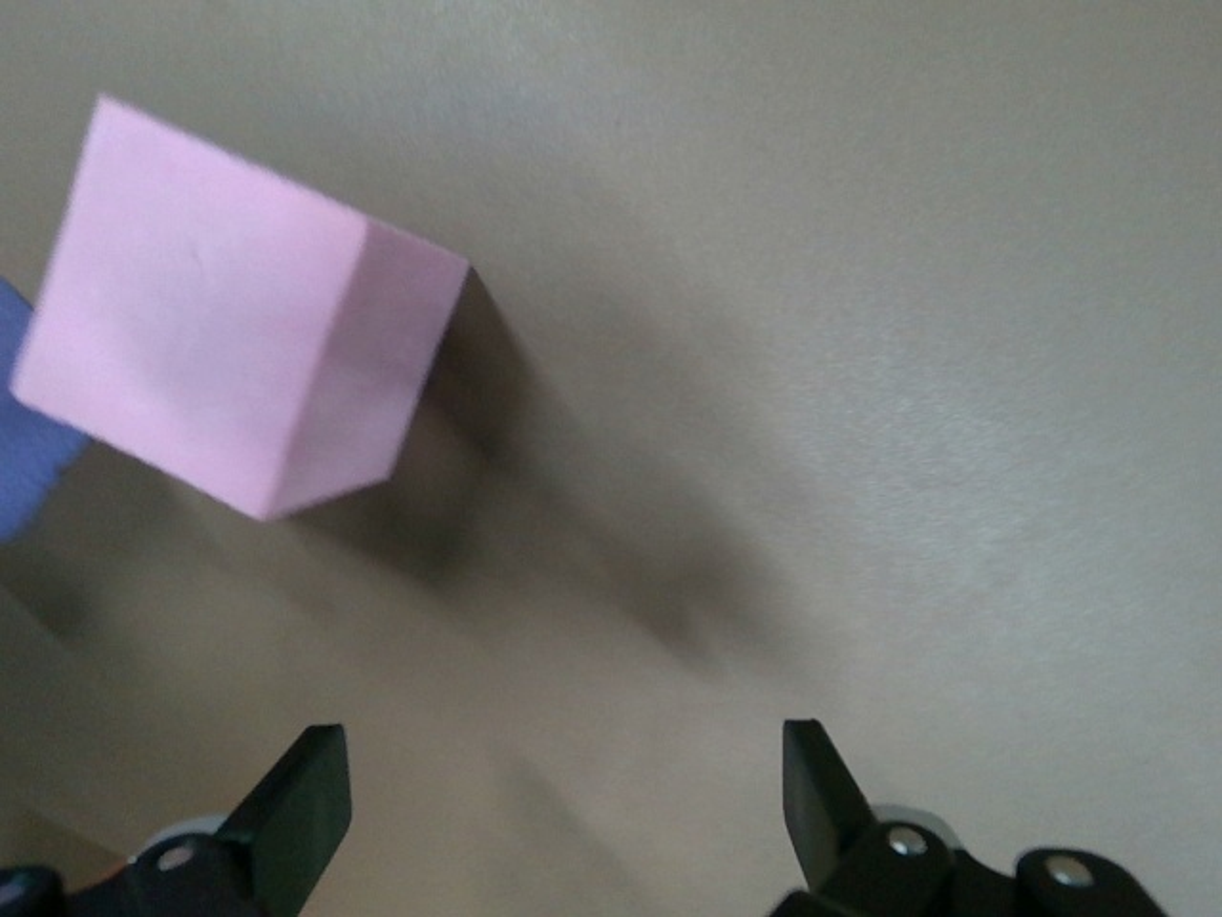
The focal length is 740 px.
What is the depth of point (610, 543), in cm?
19.8
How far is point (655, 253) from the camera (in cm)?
18.8
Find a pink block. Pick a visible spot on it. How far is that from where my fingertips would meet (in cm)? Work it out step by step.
Where the fingertips would meet: pixel (566, 730), depth ≈ 16.4 cm
Pink block: pixel (235, 329), depth ≈ 14.1 cm
Forward = object depth - fingertip depth = 14.1 - 16.4 = -2.3 cm
Right of the fingertips ≈ -6.2 cm
Down from the fingertips ≈ -8.5 cm
Distance = √(forward² + right² + down²) = √((-2.3)² + (-6.2)² + (-8.5)²) = 10.8 cm
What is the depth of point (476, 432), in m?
0.199
